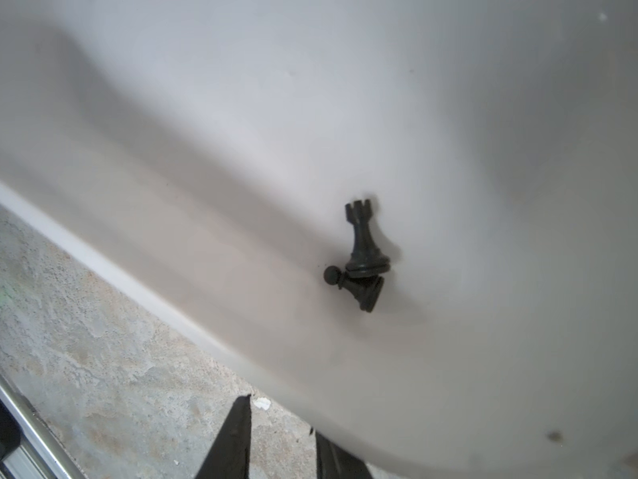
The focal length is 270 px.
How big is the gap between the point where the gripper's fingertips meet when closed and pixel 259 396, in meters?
0.052

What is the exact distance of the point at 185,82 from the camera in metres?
0.114

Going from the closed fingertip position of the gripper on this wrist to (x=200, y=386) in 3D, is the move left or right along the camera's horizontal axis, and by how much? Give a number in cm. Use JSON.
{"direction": "left", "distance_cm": 5.0}

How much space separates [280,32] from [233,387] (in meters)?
0.156

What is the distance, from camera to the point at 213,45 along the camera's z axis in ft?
0.369

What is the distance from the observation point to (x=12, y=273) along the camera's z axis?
0.439ft

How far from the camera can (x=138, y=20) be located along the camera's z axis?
0.109m

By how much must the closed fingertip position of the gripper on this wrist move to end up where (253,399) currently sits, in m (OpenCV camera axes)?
(-0.021, 0.023, 0.044)

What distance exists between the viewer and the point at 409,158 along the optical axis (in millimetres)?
122

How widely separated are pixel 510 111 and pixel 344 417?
0.126 metres

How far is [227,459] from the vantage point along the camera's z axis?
58 millimetres

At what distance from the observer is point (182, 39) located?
11.1 cm

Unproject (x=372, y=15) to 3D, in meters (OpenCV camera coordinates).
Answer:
(0.019, -0.080, 0.114)

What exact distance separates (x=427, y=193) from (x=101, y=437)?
221mm

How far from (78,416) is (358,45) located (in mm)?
239

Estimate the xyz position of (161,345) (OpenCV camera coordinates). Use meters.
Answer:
(-0.087, 0.054, 0.133)

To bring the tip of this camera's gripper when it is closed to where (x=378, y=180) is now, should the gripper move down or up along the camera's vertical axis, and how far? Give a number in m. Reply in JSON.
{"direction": "up", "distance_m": 0.080}

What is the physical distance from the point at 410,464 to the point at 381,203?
8.9 centimetres

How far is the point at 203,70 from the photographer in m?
0.114

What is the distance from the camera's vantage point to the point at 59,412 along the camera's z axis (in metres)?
0.140

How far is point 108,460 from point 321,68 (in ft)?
0.767

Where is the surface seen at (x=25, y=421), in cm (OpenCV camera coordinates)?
(-18.7, 10.8, 13.9)
